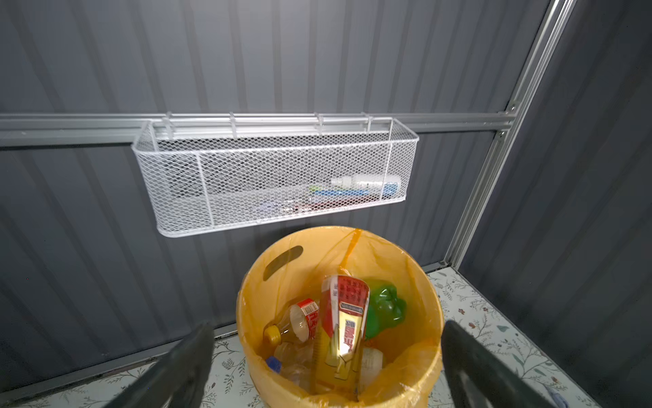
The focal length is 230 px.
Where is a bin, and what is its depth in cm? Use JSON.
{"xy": [318, 252], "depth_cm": 43.6}
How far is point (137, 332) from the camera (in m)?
0.501
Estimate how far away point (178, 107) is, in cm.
33.7
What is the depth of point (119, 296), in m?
0.445
